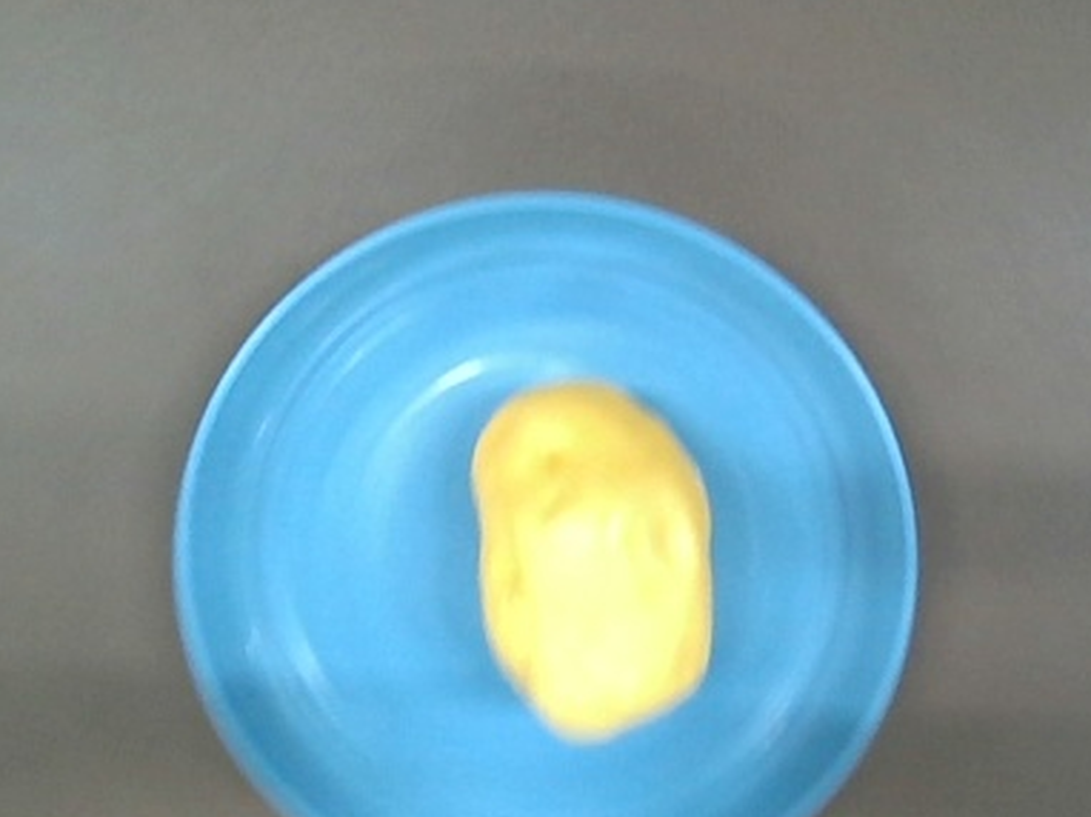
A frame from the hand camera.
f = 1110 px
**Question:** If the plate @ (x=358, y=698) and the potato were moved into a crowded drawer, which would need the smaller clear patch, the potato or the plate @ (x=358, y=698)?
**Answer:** The potato

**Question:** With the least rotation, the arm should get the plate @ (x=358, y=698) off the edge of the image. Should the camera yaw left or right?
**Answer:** Right

